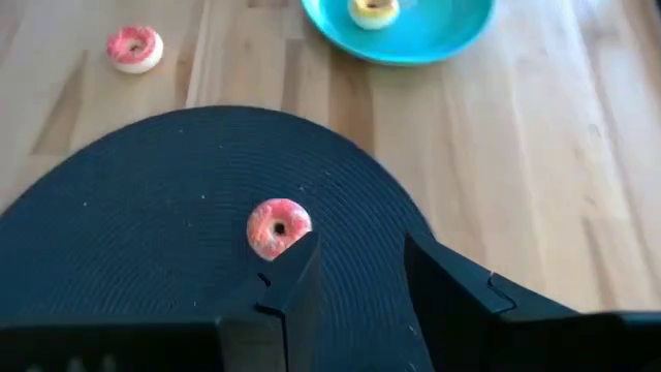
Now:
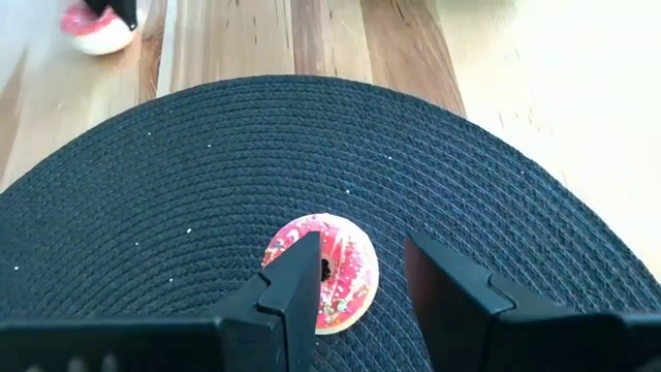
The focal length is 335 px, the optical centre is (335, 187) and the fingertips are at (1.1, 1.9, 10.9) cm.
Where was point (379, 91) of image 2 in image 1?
[330, 133]
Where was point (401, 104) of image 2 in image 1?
[342, 144]
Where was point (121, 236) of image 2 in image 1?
[156, 194]
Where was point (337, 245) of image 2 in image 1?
[290, 216]
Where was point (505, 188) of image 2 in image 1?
[389, 203]
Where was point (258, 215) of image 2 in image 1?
[245, 194]
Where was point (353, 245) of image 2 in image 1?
[299, 217]
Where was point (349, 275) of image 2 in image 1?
[295, 232]
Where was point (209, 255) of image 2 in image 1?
[213, 213]
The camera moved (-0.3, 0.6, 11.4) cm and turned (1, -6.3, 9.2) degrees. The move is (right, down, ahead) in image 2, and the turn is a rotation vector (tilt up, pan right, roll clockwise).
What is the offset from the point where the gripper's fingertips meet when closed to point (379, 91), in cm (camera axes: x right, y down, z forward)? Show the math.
Match in image 1: (330, 133)
Lens distortion: small
Without the rotation = (330, 133) rotated by (-1, 6.3, -9.2) degrees = (359, 137)
Parallax in y = 137 − 91 = 46 px
Pixels from centre = 137 − 187 = -50 px
Depth = (focal length × move down − pixels from centre × move ahead) ÷ parallax = (335 × 0.6 − (-50) × 11.4) ÷ 46 = (201 − (-570)) ÷ 46 = 771 ÷ 46 = 16.8 cm
Right of the camera = (x − centre x) × depth ÷ focal length = (379 − 335) × 16.8 ÷ 335 = 2.2 cm
Down from the camera = (y − centre y) × depth ÷ focal length = (91 − 187) × 16.8 ÷ 335 = -4.8 cm
From the fingertips = (right, down, depth) − fingertips = (2.2, -4.8, 16.8) − (1.1, 1.9, 10.9) = (1.1, -6.7, 5.9) cm
Between the fingers? no
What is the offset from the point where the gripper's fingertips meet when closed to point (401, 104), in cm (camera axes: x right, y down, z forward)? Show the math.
Match in image 1: (342, 144)
Lens distortion: small
Without the rotation = (342, 144) rotated by (-1, 6.3, -9.2) degrees = (372, 146)
Parallax in y = 146 − 104 = 42 px
Pixels from centre = 146 − 187 = -41 px
Depth = (focal length × move down − pixels from centre × move ahead) ÷ parallax = (335 × 0.6 − (-41) × 11.4) ÷ 42 = (201 − (-467.4)) ÷ 42 = 668.4 ÷ 42 = 15.9 cm
Right of the camera = (x − centre x) × depth ÷ focal length = (401 − 335) × 15.9 ÷ 335 = 3.1 cm
Down from the camera = (y − centre y) × depth ÷ focal length = (104 − 187) × 15.9 ÷ 335 = -3.9 cm
From the fingertips = (right, down, depth) − fingertips = (3.1, -3.9, 15.9) − (1.1, 1.9, 10.9) = (2.0, -5.8, 5.0) cm
Between the fingers? no
